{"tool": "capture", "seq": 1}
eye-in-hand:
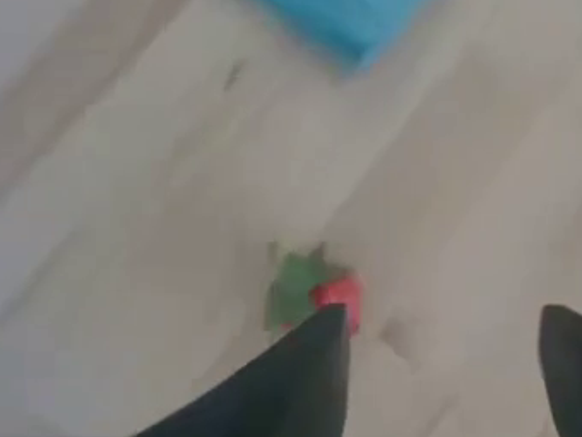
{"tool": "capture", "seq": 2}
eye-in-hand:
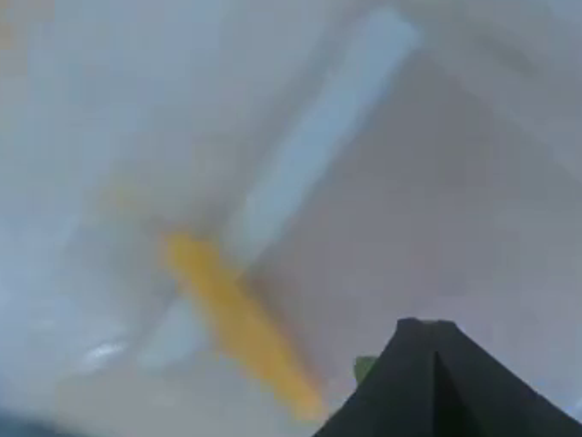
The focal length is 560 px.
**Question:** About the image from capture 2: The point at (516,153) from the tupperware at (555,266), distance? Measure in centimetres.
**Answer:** Looks like 3.5 centimeters.

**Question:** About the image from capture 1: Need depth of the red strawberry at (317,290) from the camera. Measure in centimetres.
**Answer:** Maybe 22.3 centimeters.

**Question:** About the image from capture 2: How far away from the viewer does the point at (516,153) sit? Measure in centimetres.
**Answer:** Somewhere near 13.4 centimeters.

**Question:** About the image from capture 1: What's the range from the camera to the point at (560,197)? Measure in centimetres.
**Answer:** 24.8 centimeters or so.

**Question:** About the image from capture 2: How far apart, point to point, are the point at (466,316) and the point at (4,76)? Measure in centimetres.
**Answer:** It comes to 13.7 centimeters.

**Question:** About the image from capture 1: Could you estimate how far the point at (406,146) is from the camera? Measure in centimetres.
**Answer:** That's 23.4 centimeters.

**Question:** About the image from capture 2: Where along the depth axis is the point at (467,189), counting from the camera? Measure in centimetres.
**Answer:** I'd say 14.0 centimeters.

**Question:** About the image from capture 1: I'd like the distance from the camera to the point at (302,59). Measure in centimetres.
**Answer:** It's about 22.7 centimeters away.

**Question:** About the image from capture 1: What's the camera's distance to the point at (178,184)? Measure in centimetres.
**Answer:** It's about 21.8 centimeters away.

